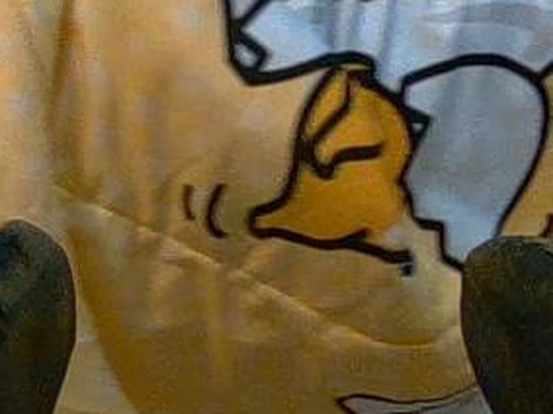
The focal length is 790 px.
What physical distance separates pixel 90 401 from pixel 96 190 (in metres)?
0.091

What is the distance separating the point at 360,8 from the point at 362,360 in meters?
0.169

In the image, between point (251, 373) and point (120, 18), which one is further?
point (251, 373)

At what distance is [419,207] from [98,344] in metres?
0.163

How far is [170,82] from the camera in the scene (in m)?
0.325

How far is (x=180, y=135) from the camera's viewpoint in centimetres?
33.1

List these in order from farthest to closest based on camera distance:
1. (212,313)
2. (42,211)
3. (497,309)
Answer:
(212,313), (42,211), (497,309)

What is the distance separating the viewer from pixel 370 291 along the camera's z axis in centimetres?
36.4

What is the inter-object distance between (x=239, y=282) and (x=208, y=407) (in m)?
0.083

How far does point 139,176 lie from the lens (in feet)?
1.110

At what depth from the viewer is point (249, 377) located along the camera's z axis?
410mm

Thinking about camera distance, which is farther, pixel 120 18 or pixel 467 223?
pixel 467 223

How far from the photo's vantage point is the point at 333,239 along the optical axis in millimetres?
351

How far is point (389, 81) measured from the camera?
1.237ft

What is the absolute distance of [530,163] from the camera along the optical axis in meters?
0.425

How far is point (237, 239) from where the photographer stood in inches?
13.94

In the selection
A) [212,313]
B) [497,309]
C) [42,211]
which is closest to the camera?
[497,309]

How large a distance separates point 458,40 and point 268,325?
16.7cm

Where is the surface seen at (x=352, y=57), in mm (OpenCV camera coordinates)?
(34, -68, 366)

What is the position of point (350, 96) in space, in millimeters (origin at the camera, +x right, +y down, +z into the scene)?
(32, -48, 348)

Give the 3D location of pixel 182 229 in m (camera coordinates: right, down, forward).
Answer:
(-0.042, 0.010, 0.353)

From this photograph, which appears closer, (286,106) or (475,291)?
(475,291)

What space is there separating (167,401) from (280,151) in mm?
143
